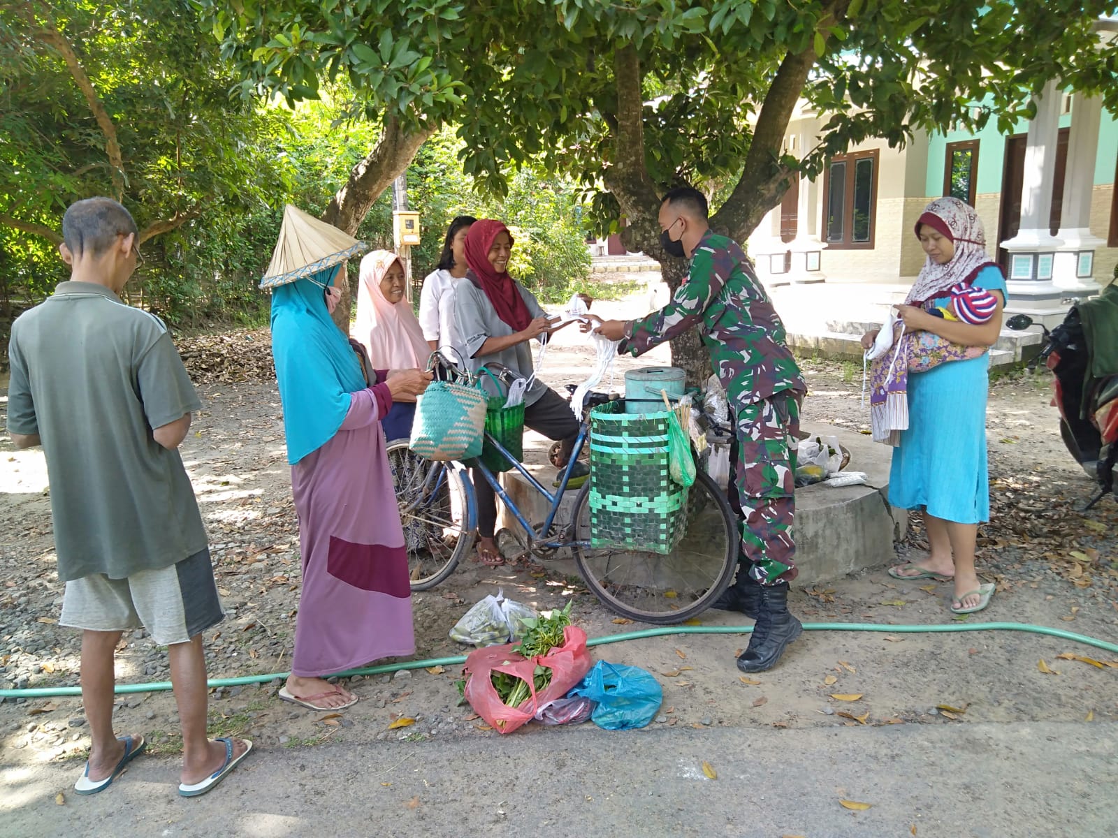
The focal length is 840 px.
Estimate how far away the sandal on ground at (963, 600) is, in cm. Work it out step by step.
Edges: (951, 611), (996, 587)
Physical size ≈ 24.0 cm
Size in the image = √((996 - 951)² + (611 - 587)²) = 51 px
Depth = focal length × physical size / size in the image = 840 × 24.0 / 51 = 395.3 cm
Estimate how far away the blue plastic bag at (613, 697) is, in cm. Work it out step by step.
Edges: (568, 692), (662, 692)
Physical size ≈ 35.7 cm
Size in the image = 662 - 568 = 94 px
Depth = focal length × physical size / size in the image = 840 × 35.7 / 94 = 319.0 cm
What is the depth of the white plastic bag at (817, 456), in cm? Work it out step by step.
Edges: (797, 456), (843, 456)
Physical size ≈ 26.5 cm
Size in the image = 843 - 797 = 46 px
Depth = focal length × physical size / size in the image = 840 × 26.5 / 46 = 483.9 cm
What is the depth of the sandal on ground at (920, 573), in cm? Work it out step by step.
Edges: (889, 575), (951, 575)
Physical size ≈ 32.2 cm
Size in the image = 951 - 889 = 62 px
Depth = focal length × physical size / size in the image = 840 × 32.2 / 62 = 436.3 cm
